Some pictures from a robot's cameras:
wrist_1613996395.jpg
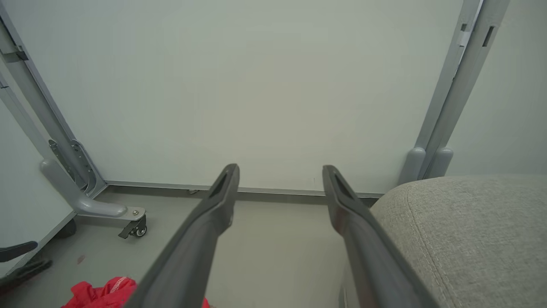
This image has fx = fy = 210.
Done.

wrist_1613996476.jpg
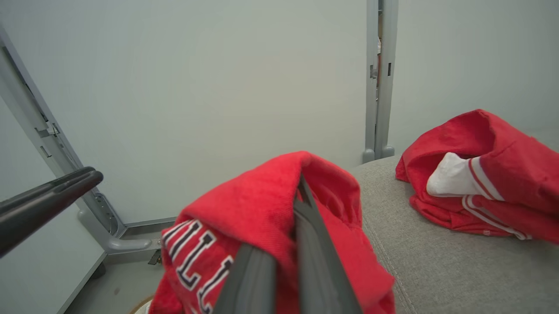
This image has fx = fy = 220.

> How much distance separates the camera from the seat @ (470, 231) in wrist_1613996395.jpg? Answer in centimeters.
19.1
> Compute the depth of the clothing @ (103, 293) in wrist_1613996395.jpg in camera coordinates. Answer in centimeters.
32.0
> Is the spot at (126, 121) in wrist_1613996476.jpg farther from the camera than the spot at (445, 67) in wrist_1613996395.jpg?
yes
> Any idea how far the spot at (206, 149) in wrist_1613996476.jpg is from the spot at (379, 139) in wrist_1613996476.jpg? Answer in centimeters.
56.4
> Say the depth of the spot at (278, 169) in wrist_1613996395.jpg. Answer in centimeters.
58.7
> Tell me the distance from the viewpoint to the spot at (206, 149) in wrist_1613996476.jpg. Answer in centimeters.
69.0
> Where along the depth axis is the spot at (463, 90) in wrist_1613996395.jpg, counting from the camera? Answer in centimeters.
42.1
